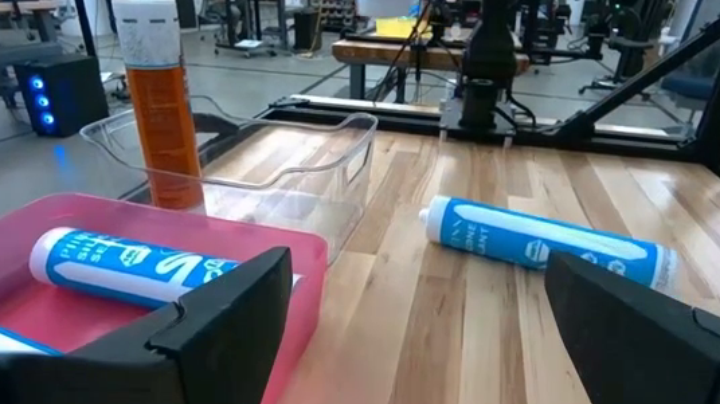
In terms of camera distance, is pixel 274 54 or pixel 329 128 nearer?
pixel 329 128

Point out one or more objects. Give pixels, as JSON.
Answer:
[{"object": "clear bin", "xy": [309, 172]}]

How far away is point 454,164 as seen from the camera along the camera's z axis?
2.124ft

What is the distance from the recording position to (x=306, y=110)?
81.3 centimetres

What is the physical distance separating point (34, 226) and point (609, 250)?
0.481 metres

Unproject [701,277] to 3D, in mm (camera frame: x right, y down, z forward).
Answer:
(333, 74, 399)

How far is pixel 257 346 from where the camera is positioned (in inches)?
3.36

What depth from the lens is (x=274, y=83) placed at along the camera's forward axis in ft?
11.666

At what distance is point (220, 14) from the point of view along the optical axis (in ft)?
15.613

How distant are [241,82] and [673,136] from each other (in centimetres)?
335.9

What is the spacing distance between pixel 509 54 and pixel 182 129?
1.629 ft

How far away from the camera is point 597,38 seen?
69.35 inches

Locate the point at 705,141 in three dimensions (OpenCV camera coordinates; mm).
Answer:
(541, -95, 638)

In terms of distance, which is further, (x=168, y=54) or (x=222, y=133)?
(x=222, y=133)

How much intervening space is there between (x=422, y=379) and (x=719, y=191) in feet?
1.805

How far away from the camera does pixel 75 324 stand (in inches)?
13.74

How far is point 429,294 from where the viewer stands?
1.249 feet

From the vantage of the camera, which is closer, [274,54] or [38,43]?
[38,43]
